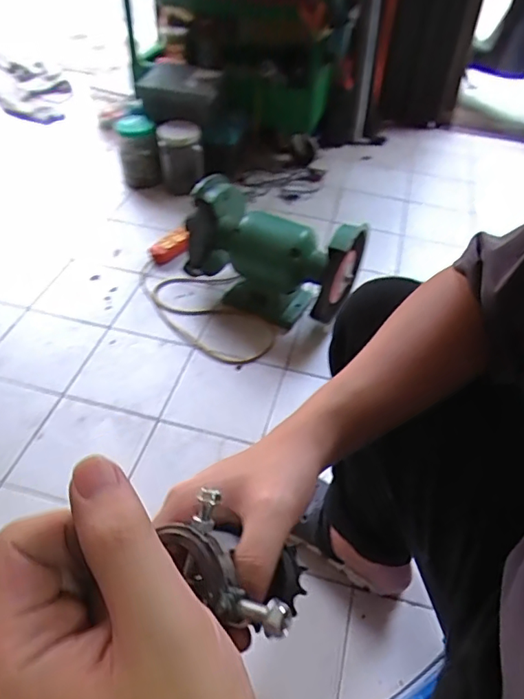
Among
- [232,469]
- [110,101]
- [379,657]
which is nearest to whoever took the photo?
[232,469]

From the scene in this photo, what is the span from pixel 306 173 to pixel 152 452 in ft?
3.621

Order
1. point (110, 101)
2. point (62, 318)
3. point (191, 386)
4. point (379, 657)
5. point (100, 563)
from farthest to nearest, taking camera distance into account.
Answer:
point (110, 101) > point (62, 318) > point (191, 386) > point (379, 657) > point (100, 563)

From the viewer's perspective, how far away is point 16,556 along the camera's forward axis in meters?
0.153

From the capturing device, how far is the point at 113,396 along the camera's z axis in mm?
990

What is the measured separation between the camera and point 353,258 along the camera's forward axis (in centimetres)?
107.3

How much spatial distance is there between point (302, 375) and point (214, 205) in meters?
0.417

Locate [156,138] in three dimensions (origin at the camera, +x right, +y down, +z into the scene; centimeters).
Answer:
(-30.5, -60.8, 148.6)

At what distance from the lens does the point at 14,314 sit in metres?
1.119

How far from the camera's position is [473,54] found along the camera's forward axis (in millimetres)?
1874

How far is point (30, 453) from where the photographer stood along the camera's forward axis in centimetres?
89.6

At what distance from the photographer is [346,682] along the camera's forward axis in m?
0.693

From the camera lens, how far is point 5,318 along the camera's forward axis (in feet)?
3.625

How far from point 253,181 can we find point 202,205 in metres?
0.548

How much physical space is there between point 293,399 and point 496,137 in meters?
1.687

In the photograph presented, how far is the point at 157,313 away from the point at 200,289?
124mm

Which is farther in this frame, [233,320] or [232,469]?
[233,320]

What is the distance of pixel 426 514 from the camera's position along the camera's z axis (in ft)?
1.511

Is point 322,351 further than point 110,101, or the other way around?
point 110,101

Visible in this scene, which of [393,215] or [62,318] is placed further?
[393,215]

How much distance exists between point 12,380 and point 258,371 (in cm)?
48.3

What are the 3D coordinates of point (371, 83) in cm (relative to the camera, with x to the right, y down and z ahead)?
(38.1, -92.3, 178.9)

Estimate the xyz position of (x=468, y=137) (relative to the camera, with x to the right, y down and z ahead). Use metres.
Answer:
(0.811, -0.830, 2.020)
